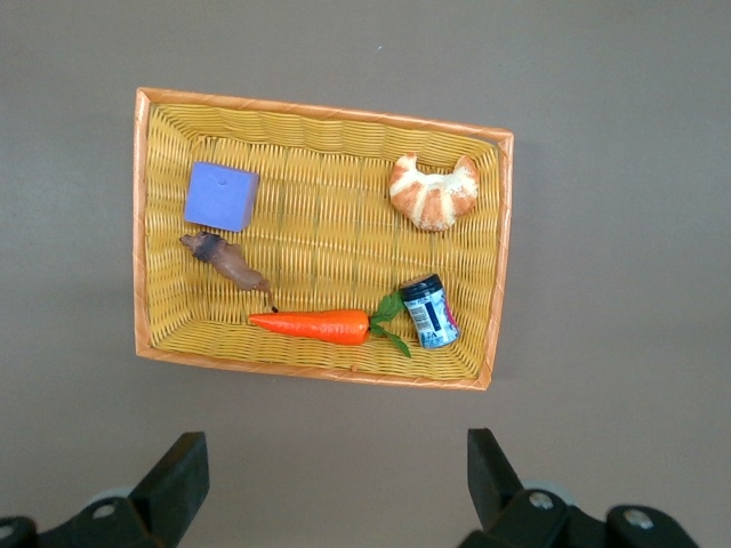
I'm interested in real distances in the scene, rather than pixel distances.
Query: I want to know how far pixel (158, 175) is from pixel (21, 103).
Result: About 20.7 centimeters
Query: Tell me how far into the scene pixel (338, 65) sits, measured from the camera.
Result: About 51.5 centimeters
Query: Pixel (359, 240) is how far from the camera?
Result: About 53.1 centimeters
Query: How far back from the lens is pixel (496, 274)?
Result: About 48.3 centimeters
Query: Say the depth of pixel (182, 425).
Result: About 55.1 centimeters
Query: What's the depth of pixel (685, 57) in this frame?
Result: About 52.3 centimeters
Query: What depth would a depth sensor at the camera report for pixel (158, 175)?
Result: About 46.8 centimeters
